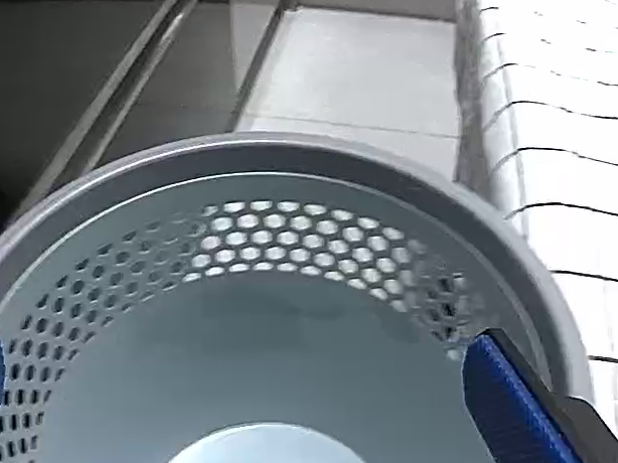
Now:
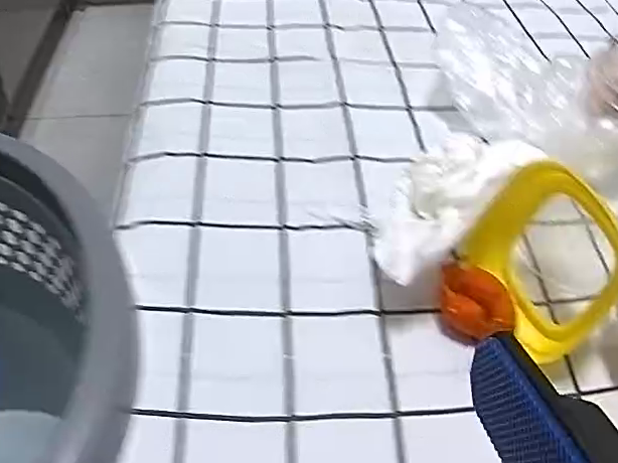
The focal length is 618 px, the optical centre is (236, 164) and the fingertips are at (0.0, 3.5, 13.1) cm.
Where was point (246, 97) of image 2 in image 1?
[602, 153]
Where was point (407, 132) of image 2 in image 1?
out of view
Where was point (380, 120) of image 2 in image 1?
out of view
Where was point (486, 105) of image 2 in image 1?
out of view
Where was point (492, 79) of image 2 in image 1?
out of view
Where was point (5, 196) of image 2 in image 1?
[406, 226]
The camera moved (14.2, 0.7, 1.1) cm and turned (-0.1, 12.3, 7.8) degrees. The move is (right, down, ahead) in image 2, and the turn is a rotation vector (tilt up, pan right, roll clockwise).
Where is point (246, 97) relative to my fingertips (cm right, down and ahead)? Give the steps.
Match in image 1: (602, 153)
Lens distortion: too large to triangulate
Estimated depth ≈ 35.7 cm
Right of the camera = (x − centre x) × depth / focal length = (246 − 236) × 35.7 / 618 = 0.6 cm
Down from the camera = (y − centre y) × depth / focal length = (97 − 164) × 35.7 / 618 = -3.9 cm
From the fingertips = (right, down, depth) − fingertips = (0.6, -3.9, 35.7) − (0.0, 3.5, 13.1) = (0.6, -7.4, 22.6) cm
If I closed now, would that point be between the fingertips? no
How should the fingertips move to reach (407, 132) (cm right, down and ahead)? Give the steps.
Match in image 1: out of view, so can't triangulate
Estimated depth ≈ 33.3 cm
Right of the camera ≈ 9.5 cm
Down from the camera ≈ -1.8 cm
From the fingertips = (right, down, depth) − fingertips = (9.5, -1.8, 33.3) − (0.0, 3.5, 13.1) = (9.5, -5.3, 20.2) cm
If I closed now, would that point be between the fingertips? no
